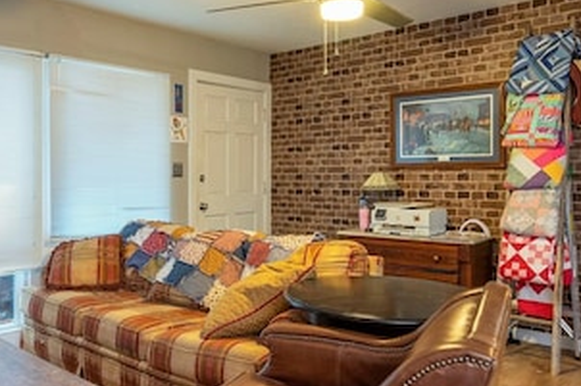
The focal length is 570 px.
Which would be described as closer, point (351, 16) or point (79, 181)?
point (351, 16)

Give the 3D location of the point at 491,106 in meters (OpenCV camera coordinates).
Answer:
(1.44, -0.63, 4.35)

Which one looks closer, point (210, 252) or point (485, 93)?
point (210, 252)

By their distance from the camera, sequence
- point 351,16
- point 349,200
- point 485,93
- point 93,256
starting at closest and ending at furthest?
1. point 351,16
2. point 93,256
3. point 485,93
4. point 349,200

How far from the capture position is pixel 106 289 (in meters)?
3.58

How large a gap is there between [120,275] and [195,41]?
7.35 feet

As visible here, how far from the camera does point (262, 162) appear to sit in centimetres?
564

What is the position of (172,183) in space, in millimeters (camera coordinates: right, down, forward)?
(-1002, -81, 4704)

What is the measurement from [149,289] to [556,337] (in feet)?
8.07

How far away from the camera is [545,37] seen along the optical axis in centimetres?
400

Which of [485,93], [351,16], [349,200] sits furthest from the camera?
[349,200]

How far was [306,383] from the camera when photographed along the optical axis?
203 cm

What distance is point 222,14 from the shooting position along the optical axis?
426cm

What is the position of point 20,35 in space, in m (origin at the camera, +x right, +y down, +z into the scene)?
(-1.82, -1.06, 3.66)

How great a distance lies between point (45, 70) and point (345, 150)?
262 centimetres

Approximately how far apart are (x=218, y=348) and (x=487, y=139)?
2821 millimetres

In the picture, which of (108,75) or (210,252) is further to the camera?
(108,75)

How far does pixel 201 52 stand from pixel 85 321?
2732 millimetres

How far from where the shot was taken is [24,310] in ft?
11.7

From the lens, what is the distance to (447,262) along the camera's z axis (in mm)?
3994

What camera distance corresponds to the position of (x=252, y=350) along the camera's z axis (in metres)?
2.36

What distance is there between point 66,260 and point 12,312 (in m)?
0.70

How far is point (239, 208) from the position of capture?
5.38 meters
